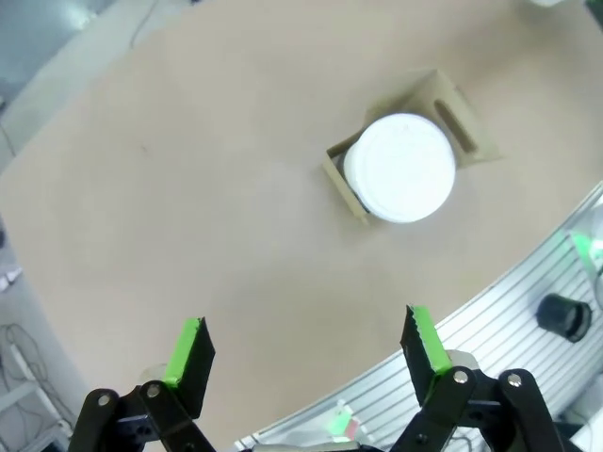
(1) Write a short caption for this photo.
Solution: Gripper facing a round white object in a cardboard holder
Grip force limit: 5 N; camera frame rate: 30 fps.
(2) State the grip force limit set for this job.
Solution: 5 N
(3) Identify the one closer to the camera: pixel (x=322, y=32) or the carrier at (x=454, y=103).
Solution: the carrier at (x=454, y=103)
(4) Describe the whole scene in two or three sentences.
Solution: A round white object sits in or on a small open cardboard holder on a plain tan surface. Two black gripper fingers with bright green pads reach in from the bottom edge. Beyond the surface, there is a ribbed silvery area with a black cylindrical object on it at the right, and a grey floor with cables at the left.
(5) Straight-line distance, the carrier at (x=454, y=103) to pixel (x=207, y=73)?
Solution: 13.8 inches
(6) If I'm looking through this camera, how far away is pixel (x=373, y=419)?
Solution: 23.2 inches
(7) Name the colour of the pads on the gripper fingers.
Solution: Bright green
